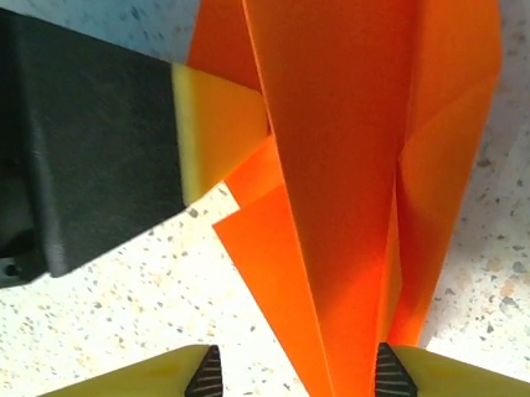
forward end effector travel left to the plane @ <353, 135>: 37 mm
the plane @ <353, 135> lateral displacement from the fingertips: right: 12 mm
